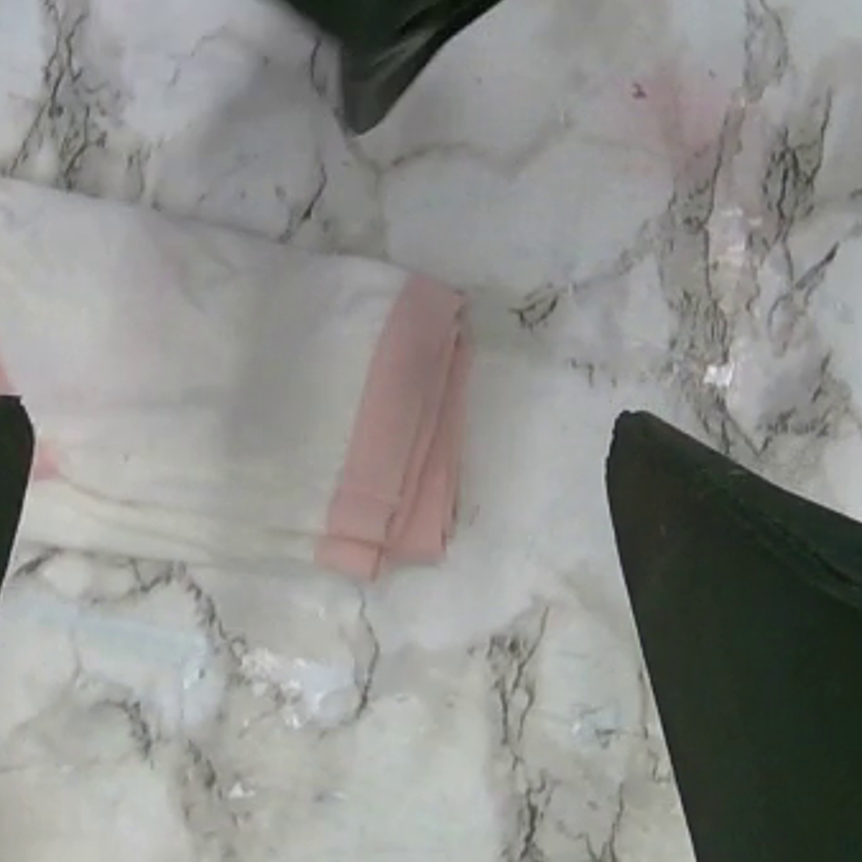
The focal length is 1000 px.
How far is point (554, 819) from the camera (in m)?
0.25
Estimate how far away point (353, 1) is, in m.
0.11
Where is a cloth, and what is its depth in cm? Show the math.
Location: (238, 396)
Opposite edges: (40, 545), (56, 191)
Size in pixels = √((56 - 40)² + (545 - 191)²) = 354 px
Actual size ≈ 9.8 cm
Distance = focal length × actual size / size in pixels = 1000 × 9.8 / 354 = 27.7 cm
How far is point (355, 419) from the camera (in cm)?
27.0
